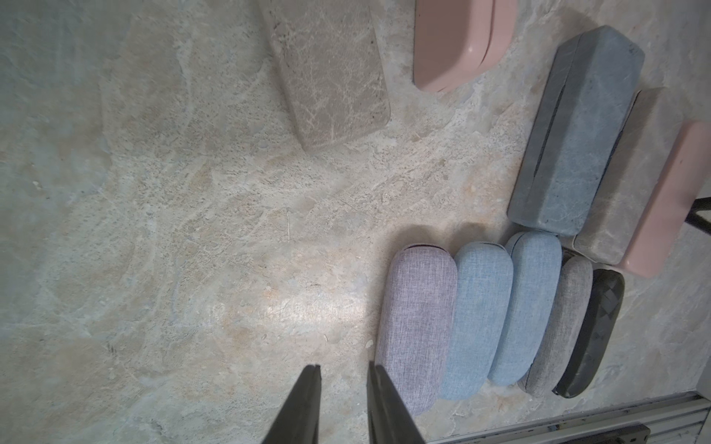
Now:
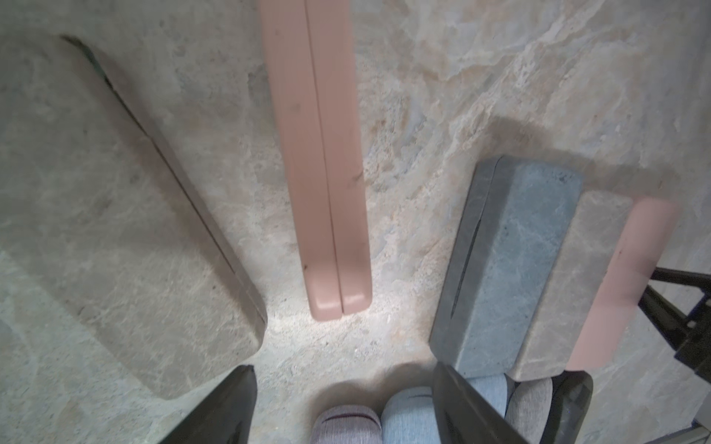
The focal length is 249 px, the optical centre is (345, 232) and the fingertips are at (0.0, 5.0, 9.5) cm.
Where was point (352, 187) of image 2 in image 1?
out of view
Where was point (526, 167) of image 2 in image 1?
[607, 32]
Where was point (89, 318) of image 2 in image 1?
[280, 35]
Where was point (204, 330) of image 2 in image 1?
[355, 82]
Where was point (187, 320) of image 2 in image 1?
[346, 67]
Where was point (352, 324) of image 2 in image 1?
[436, 165]
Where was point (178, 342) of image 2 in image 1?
[334, 87]
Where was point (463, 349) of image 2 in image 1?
[549, 194]
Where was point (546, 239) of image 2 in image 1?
[616, 103]
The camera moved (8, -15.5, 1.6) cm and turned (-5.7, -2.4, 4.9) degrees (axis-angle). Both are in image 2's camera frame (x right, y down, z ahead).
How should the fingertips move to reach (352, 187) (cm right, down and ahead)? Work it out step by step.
Same point in image 1: out of view, so can't triangulate
Depth ~ 9.5 cm
Right of the camera = (x - centre x) * depth / focal length = (352 - 345) * 9.5 / 249 = 0.3 cm
Down from the camera = (y - centre y) * depth / focal length = (187 - 232) * 9.5 / 249 = -1.7 cm
Offset = (right, down, depth) - fingertips = (0.3, -1.7, 9.5) - (0.0, 5.0, 9.5) = (0.3, -6.7, 0.0) cm
If I closed now, would that point be between the fingertips? no
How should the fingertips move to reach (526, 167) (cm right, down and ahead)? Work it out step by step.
Same point in image 1: (607, 32)
Lens distortion: small
Without the rotation = (607, 32) rotated by (5.7, 2.4, -4.9) degrees = (636, -51)
Parallax in y = -51 - 167 = -218 px
Pixels from centre = -51 - 232 = -283 px
Depth = (focal length * move down - pixels from centre * move ahead) / parallax = (249 * (-15.5) - (-283) * 1.6) / (-218) = (-3859.5 - (-452.8)) / (-218) = -3406.7 / (-218) = 15.6 cm
Right of the camera ~ 11.4 cm
Down from the camera ~ -3.8 cm
Offset = (right, down, depth) - fingertips = (11.4, -3.8, 15.6) - (0.0, 5.0, 9.5) = (11.4, -8.8, 6.1) cm
If I closed now, would that point be between the fingertips? no
